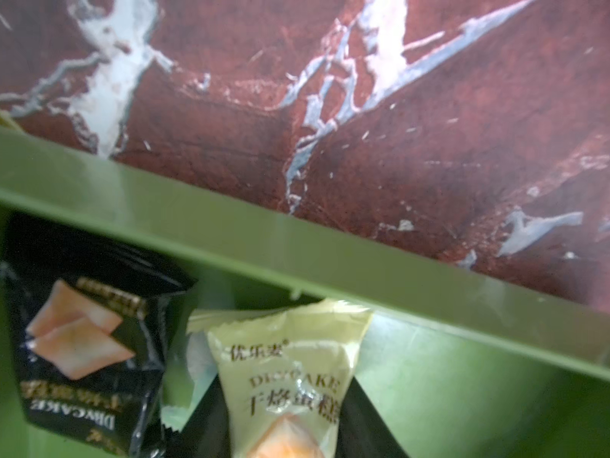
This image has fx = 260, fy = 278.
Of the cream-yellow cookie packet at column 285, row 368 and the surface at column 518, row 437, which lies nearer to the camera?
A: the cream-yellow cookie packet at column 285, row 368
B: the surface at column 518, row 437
A
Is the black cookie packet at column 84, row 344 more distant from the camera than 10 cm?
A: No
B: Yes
A
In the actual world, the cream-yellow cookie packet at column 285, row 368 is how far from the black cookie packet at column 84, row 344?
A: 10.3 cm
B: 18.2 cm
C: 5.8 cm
C
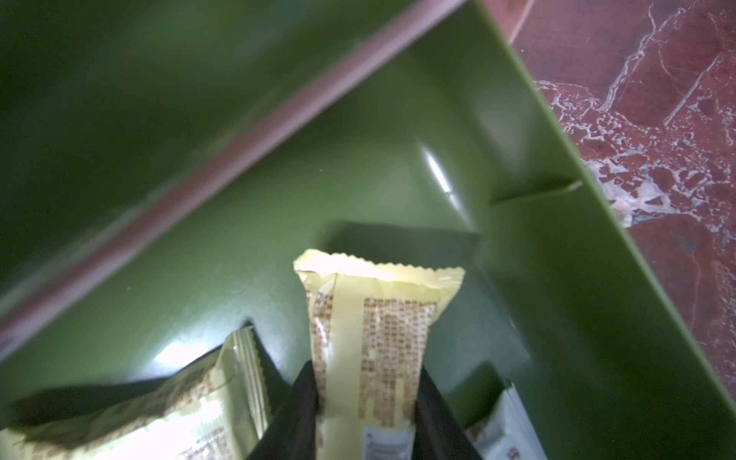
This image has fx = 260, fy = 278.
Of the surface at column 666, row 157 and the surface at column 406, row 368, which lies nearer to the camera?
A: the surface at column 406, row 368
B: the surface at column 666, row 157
A
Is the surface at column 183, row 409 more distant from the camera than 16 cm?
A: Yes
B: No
B
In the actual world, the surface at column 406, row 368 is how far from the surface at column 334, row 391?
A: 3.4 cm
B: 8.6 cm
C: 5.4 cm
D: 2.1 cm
D
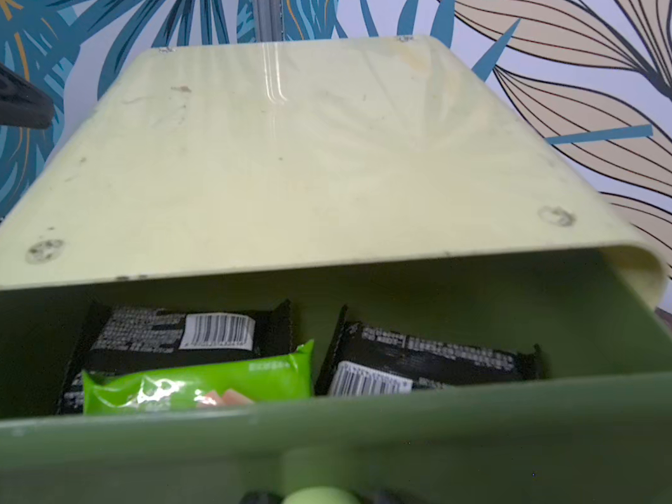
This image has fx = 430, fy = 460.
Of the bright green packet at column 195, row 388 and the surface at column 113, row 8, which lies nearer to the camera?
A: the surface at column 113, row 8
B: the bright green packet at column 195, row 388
B
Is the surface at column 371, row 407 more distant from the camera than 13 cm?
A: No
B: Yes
A
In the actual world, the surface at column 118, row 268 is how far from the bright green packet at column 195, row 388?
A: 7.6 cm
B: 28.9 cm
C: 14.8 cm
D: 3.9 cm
D
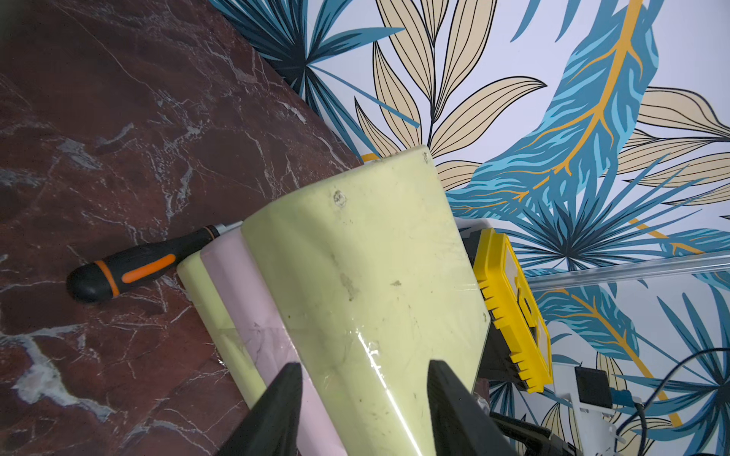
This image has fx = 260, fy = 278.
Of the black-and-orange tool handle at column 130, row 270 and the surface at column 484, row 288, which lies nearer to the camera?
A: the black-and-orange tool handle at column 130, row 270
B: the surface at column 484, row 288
A
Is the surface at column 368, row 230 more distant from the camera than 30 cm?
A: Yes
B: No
B
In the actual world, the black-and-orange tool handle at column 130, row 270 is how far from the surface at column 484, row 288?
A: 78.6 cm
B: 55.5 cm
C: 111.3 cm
B
